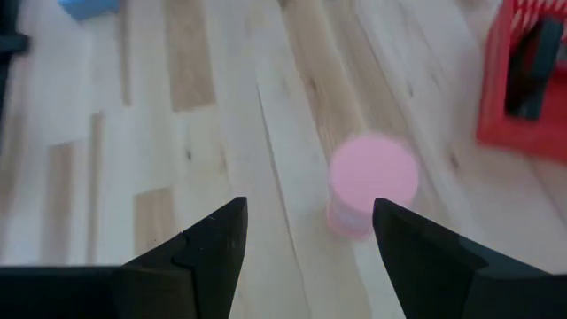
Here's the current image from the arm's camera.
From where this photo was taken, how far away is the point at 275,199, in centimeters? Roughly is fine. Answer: 24
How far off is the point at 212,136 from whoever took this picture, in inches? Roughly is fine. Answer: 11
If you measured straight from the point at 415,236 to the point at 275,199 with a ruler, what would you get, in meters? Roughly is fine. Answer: 0.17
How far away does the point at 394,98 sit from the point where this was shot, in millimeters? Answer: 266
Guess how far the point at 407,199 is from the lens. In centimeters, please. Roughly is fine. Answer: 14
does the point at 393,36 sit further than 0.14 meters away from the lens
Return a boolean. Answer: true
